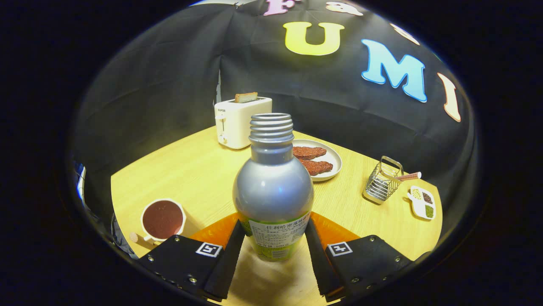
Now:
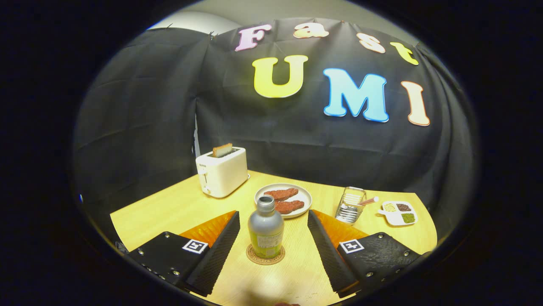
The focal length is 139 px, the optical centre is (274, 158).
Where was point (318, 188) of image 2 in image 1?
[347, 154]
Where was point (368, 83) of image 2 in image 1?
[407, 62]
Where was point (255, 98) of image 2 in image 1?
[286, 54]
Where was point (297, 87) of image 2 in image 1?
[333, 48]
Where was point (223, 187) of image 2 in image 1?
[242, 136]
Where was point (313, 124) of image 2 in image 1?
[348, 85]
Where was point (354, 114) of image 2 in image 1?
[394, 85]
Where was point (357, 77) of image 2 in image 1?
[397, 54]
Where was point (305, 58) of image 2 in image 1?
[341, 26]
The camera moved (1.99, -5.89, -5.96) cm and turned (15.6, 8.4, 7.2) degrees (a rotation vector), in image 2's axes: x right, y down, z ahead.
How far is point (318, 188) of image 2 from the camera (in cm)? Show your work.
Same point in image 1: (347, 154)
Lens distortion: too large to triangulate
Depth ≈ 54.7 cm
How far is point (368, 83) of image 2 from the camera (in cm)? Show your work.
Same point in image 1: (407, 62)
Lens distortion: too large to triangulate
Depth ≈ 45.1 cm
